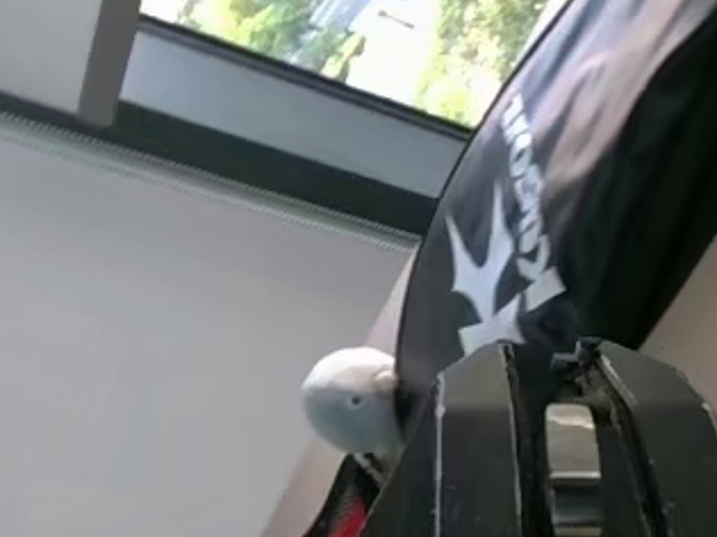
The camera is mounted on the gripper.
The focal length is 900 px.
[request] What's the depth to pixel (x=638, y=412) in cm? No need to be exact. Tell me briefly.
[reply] Looks like 7 cm.
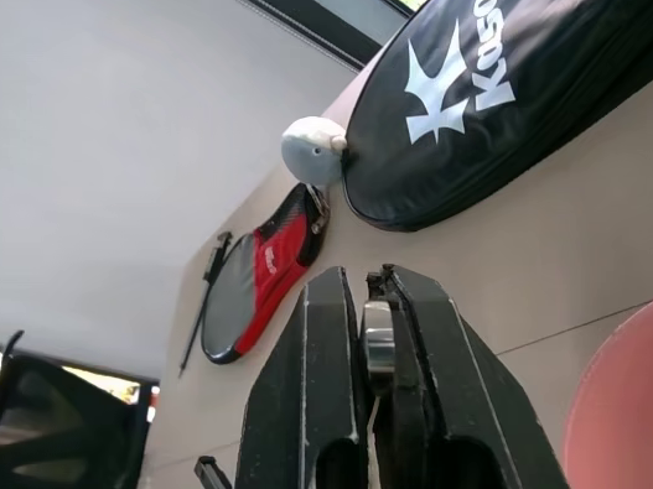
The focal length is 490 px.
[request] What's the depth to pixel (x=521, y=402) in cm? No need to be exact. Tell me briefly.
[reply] Looks like 6 cm.
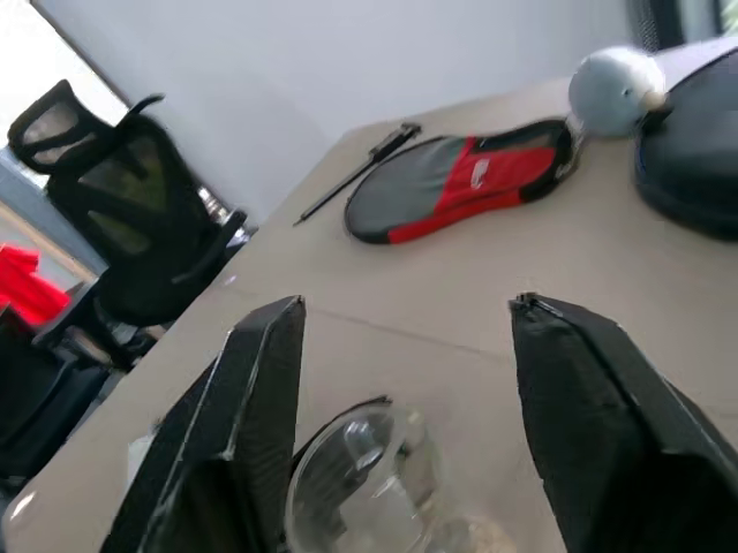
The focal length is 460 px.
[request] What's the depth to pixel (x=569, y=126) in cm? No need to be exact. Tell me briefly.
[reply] Looks like 43 cm.
